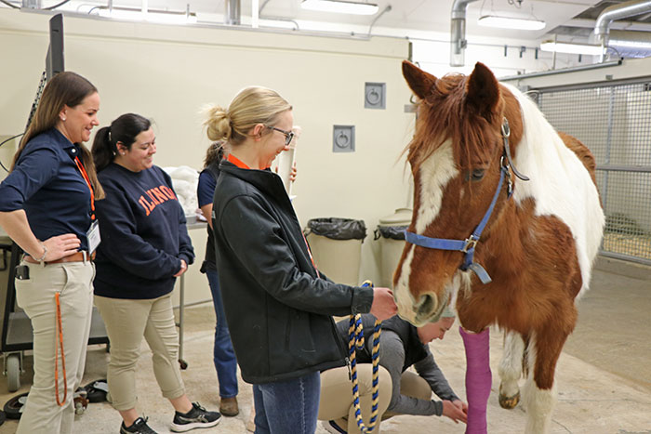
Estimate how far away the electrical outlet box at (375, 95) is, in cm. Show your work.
Endpoints: (375, 82), (375, 109)
Real size ≈ 25.9 cm
Size in the image = 109 − 82 = 27 px
Focal length ≈ 550 px
Distance = focal length × real size / size in the image = 550 × 25.9 / 27 = 527.6 cm
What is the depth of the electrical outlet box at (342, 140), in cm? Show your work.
Endpoints: (343, 125), (343, 152)
Real size ≈ 26.0 cm
Size in the image = 152 − 125 = 27 px
Distance = focal length × real size / size in the image = 550 × 26.0 / 27 = 529.6 cm
